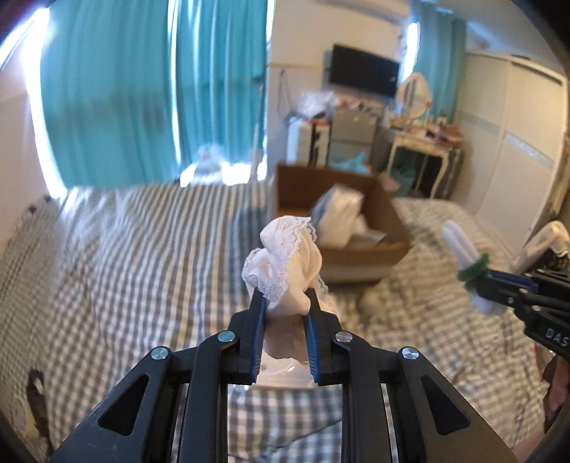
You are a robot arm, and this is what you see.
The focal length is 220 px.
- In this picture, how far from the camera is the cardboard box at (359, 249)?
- Approx. 27.6 cm.
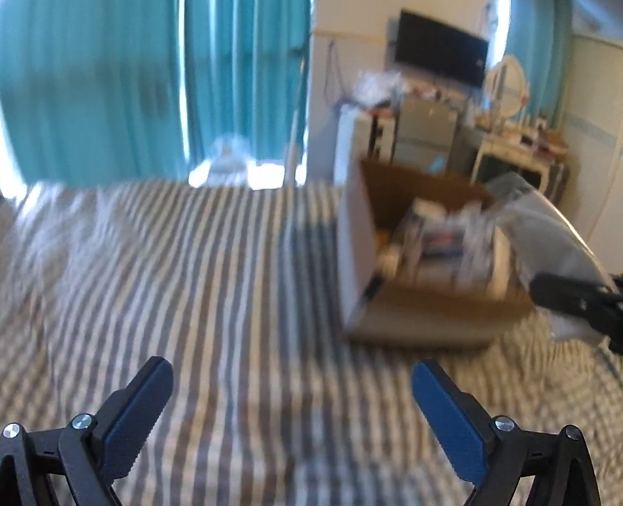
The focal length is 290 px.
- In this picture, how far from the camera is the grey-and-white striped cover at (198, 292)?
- Approx. 29.8 cm.
